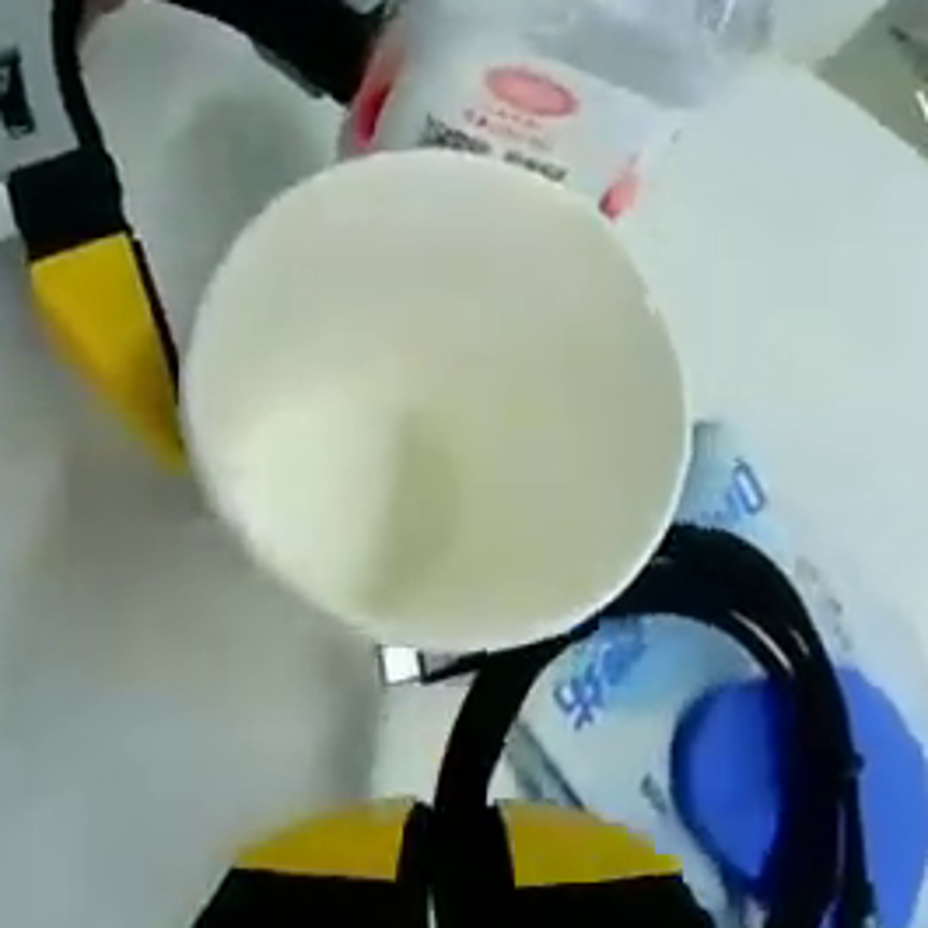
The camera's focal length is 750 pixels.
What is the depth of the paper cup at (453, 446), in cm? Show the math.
Actual size ~ 7.1 cm
Edge pixels: (319, 177), (546, 632)
Size in pixels = sqrt((546 - 319)**2 + (632 - 177)**2) = 508 px
Distance = focal length * actual size / size in pixels = 750 * 7.1 / 508 = 10.5 cm
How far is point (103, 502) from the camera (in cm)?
15.9
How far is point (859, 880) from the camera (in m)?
0.156
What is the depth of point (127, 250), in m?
0.125
